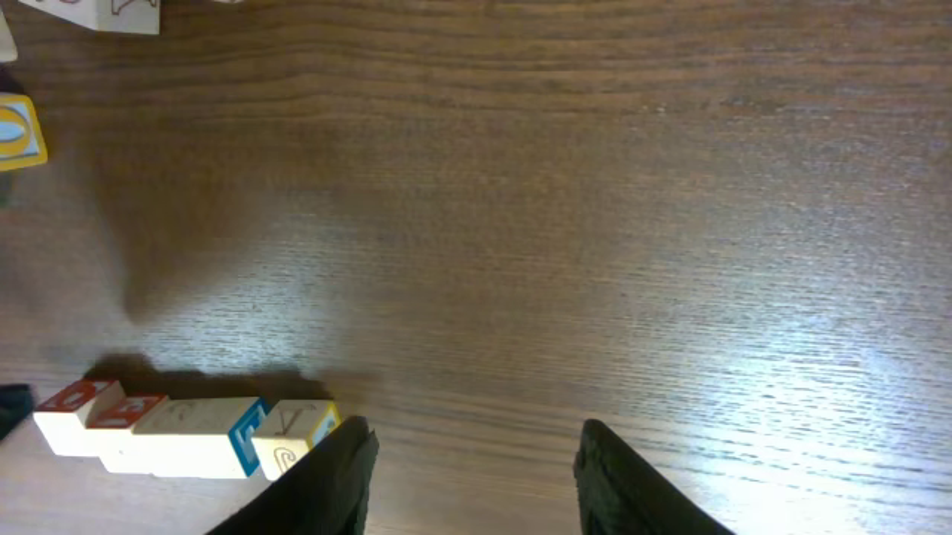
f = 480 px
<question>Suppose a tracker confused the two and placed the red-printed end block at (121, 416) at the pale wooden block at (302, 421)'s location. In the image, is its error toward the left or right? Format: JSON</question>
<answer>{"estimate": "right"}</answer>
<question>Would it be false to say the red-printed end block at (121, 416) is to the right of the pale wooden block at (302, 421) from the camera's view? Format: JSON</question>
<answer>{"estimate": "yes"}</answer>
